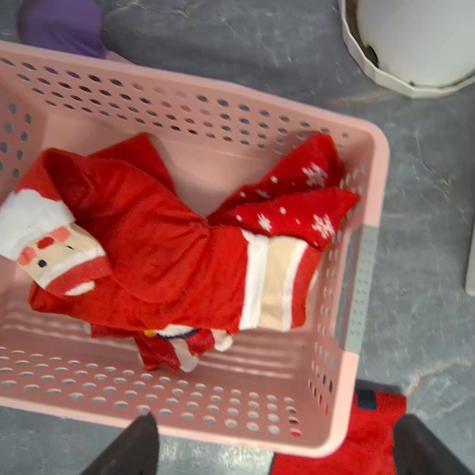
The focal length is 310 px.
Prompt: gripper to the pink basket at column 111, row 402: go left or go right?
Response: left

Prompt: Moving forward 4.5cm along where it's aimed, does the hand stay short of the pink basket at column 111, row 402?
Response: yes

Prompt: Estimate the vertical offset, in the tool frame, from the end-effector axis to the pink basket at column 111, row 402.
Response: down 8.7cm

